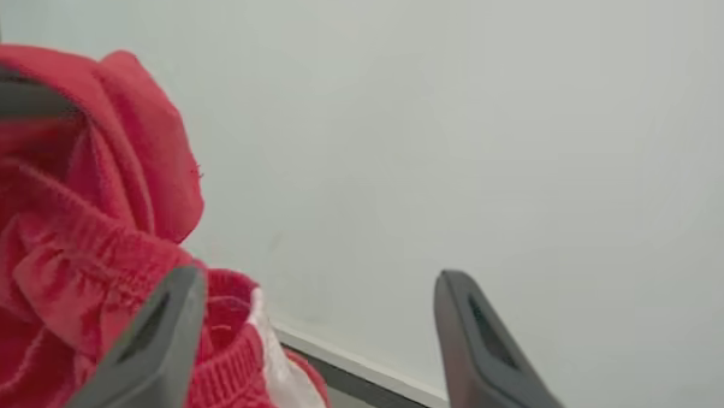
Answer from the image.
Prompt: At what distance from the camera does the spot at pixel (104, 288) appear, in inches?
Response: 5.6 inches

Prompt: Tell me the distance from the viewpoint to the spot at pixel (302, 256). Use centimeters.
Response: 82.8 centimeters

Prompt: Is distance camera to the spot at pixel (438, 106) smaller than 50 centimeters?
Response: nope

